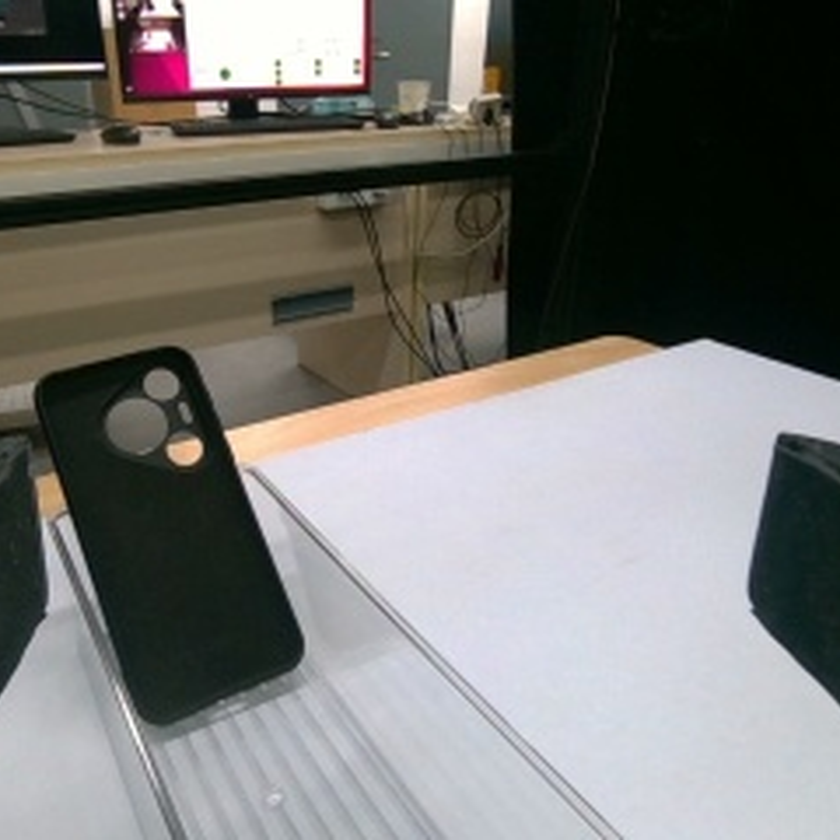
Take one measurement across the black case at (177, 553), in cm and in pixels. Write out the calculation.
Physical size: about 16.3 cm
Edges: (114, 361), (224, 693)
Size in pixels = sqrt((224 - 114)^2 + (693 - 361)^2) = 350 px
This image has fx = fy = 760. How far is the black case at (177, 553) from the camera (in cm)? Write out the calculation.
Distance = focal length * physical size / size in pixels = 760 * 16.3 / 350 = 35.4 cm
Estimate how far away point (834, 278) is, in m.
1.364
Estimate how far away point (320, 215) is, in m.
1.670
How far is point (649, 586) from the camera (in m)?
0.401
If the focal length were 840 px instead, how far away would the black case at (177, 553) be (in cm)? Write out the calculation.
Distance = focal length * physical size / size in pixels = 840 * 16.3 / 350 = 39.1 cm
